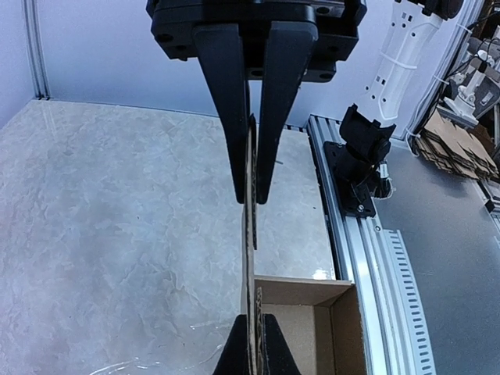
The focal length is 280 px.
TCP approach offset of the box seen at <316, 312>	13 cm
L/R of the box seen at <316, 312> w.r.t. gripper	right
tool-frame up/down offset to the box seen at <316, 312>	16 cm down
